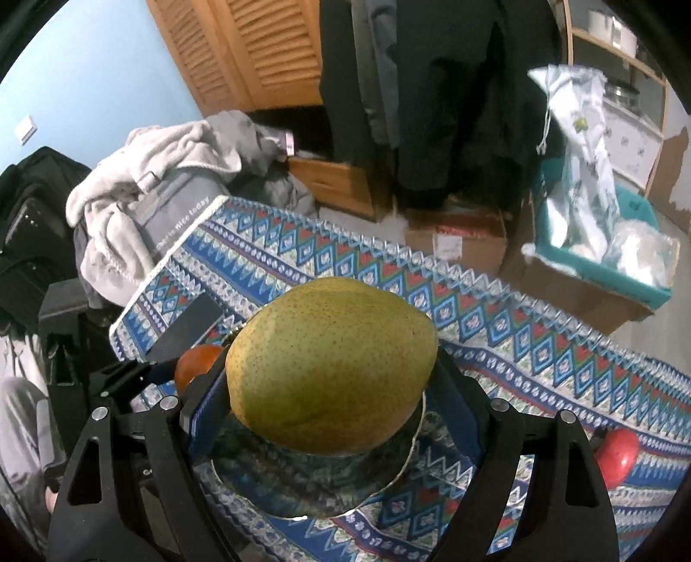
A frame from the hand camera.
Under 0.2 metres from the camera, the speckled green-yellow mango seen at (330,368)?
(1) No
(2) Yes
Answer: 2
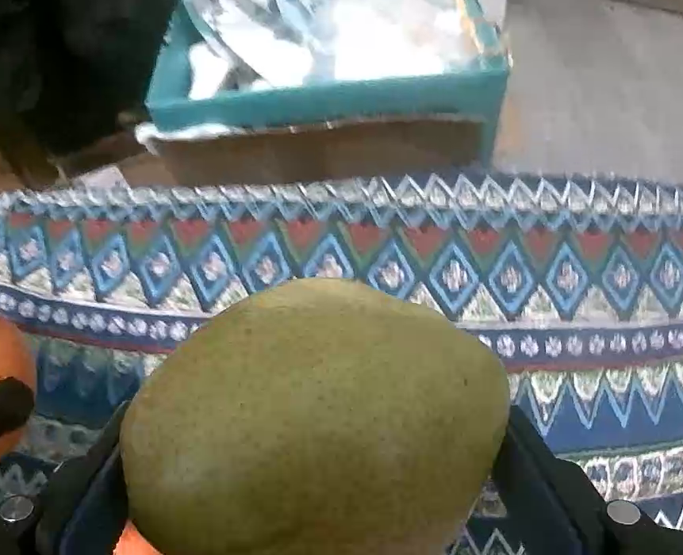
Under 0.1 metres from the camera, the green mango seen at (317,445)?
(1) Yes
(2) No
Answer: 1
